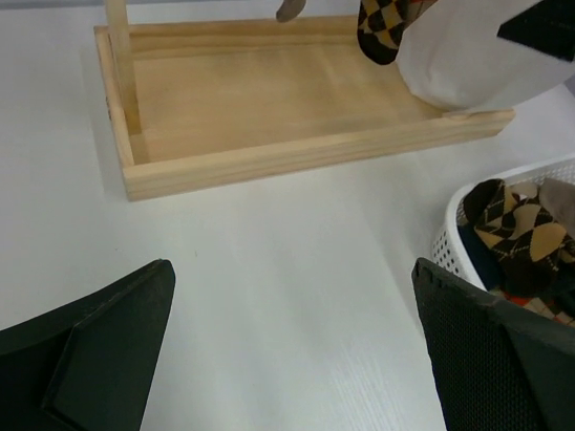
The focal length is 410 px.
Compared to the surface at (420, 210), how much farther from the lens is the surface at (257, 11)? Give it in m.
Estimated 0.128 m.
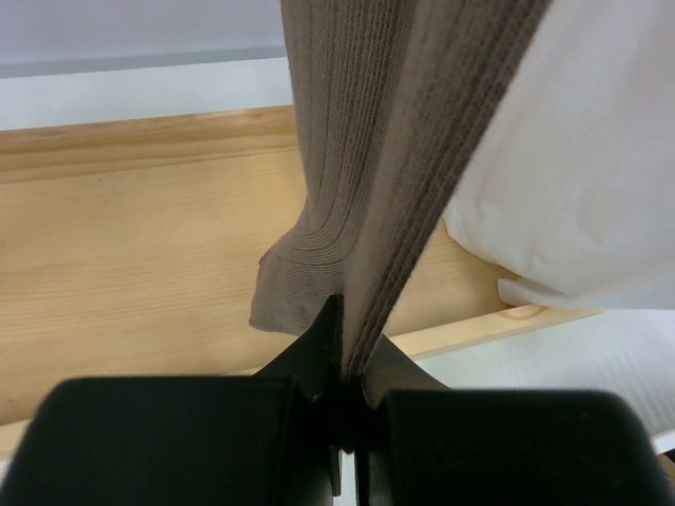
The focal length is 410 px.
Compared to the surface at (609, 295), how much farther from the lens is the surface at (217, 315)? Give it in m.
Estimated 0.060 m.
